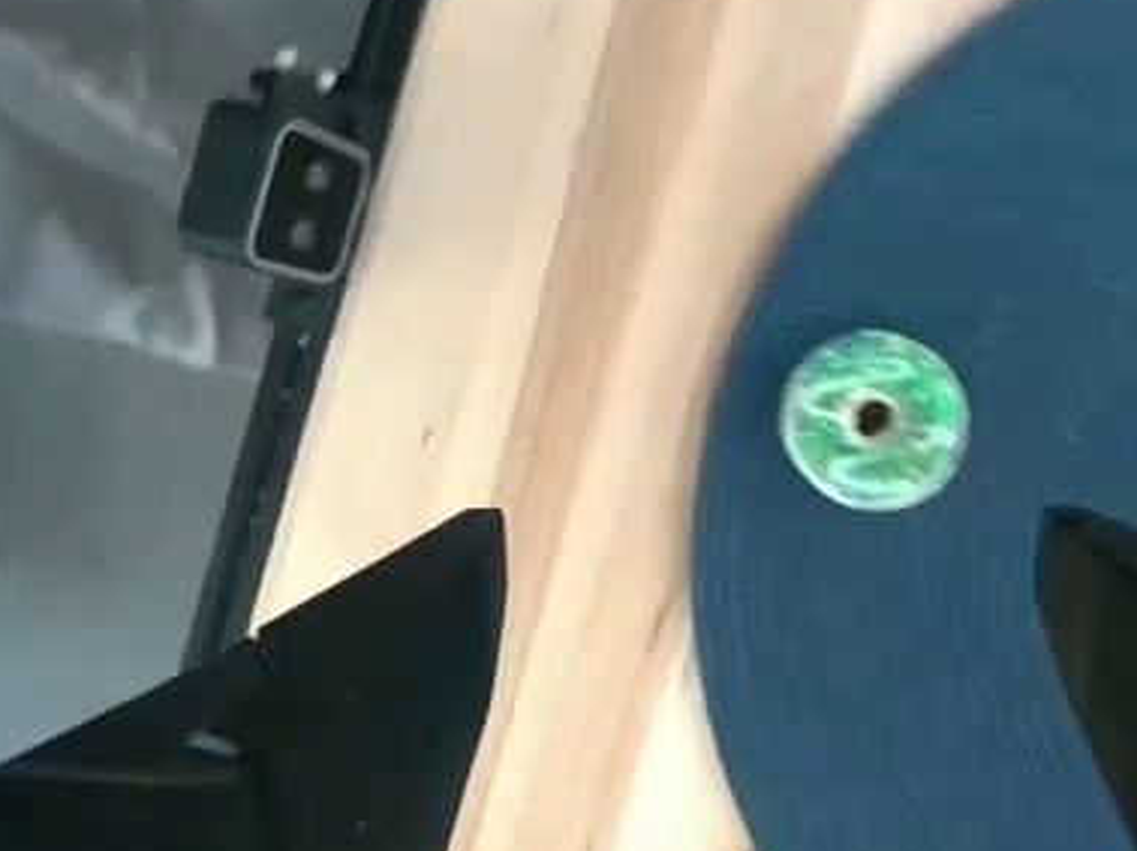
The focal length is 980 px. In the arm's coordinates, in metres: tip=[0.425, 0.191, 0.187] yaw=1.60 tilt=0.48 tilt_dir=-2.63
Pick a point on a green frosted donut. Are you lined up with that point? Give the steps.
Green frosted donut: pixel (876, 401)
Where the gripper would land: (881, 496)
Error right in the image ~ -0.001 m
Error up in the image ~ 0.027 m
Image right, in the arm's axes = (cos(yaw), sin(yaw)) = (cos(1.60), sin(1.60)) = (-0.029, 1.000)
Image up, in the arm's axes = (-sin(yaw), cos(yaw)) = (-1.000, -0.029)
Move = error right * image right + error up * image up = -0.001 * (-0.029, 1.000) + 0.027 * (-1.000, -0.029) = (-0.027, -0.002) m
Goal = tip + move = (0.425, 0.191) + (-0.027, -0.002) = (0.398, 0.189) m
Distance to move = sqrt((-0.027)**2 + (-0.002)**2) = 0.027 m
Lined up (within 0.02 m)? 0.027 >= 0.02, so no
